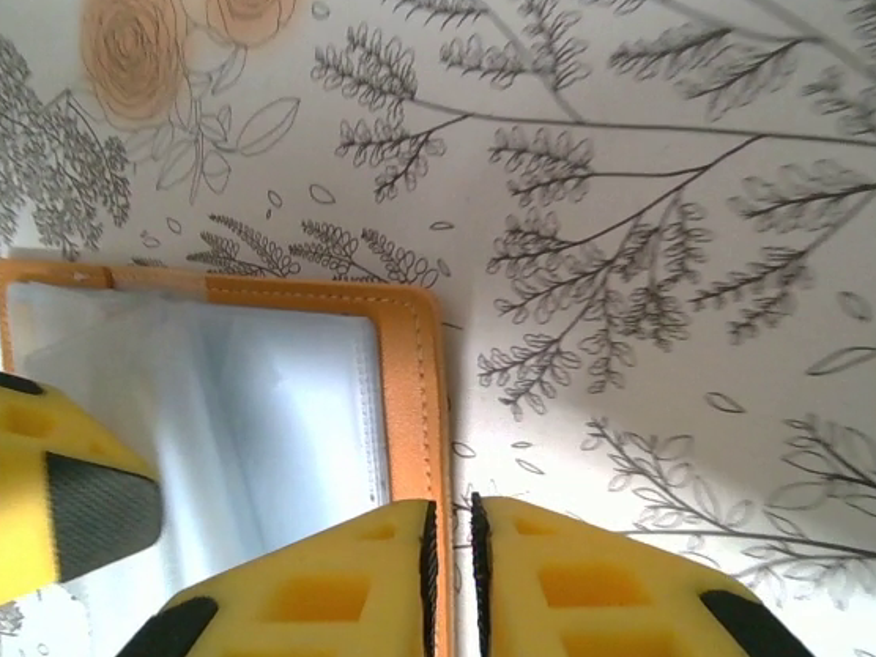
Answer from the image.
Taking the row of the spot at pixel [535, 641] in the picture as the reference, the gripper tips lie above it.
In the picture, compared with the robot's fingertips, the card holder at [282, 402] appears higher.
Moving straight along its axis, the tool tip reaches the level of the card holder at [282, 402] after 44 millimetres.
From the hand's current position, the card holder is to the left.
